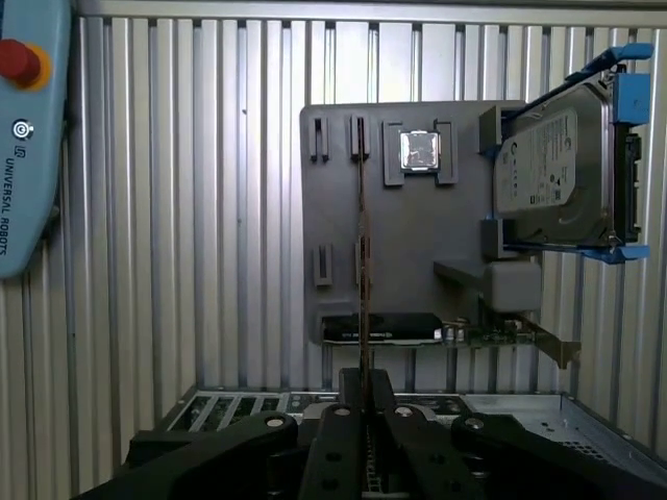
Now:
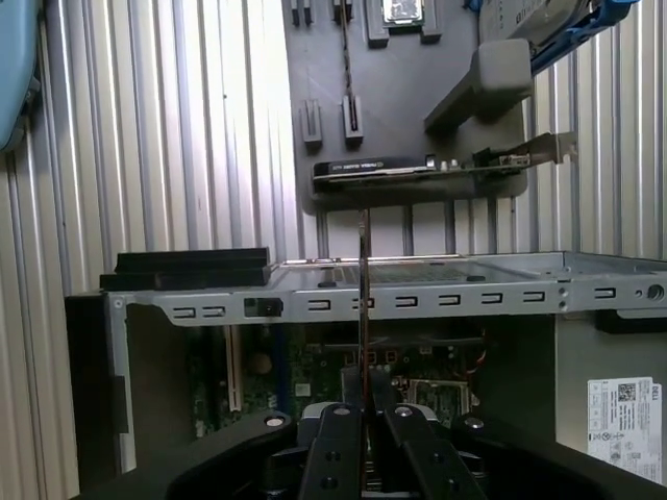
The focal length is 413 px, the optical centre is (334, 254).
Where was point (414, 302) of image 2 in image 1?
out of view
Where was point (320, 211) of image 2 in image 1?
[326, 345]
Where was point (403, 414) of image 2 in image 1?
on the gripper
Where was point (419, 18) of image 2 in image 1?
[435, 166]
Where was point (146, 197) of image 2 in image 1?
[156, 317]
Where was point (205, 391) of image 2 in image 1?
out of view
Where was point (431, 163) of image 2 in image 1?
[439, 334]
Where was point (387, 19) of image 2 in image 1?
[403, 165]
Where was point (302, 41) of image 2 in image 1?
[318, 175]
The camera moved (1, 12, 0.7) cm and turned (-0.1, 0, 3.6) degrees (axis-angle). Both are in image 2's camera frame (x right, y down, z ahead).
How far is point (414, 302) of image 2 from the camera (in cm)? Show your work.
In image 1: out of view, so can't triangulate
Depth: about 20.9 cm
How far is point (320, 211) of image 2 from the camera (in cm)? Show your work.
In image 1: (326, 345)
Lens distortion: small
Without the rotation = (326, 345) rotated by (0.1, 0, -3.6) degrees = (332, 345)
Parallax in y = 345 - 211 = 134 px
Pixels from centre = 345 - 254 = 91 px
Depth = (focal length * move down - pixels from centre * move ahead) / parallax = (413 * 12 - 91 * 0.7) / 134 = (4956 - 63.7) / 134 = 4892.3 / 134 = 36.5 cm
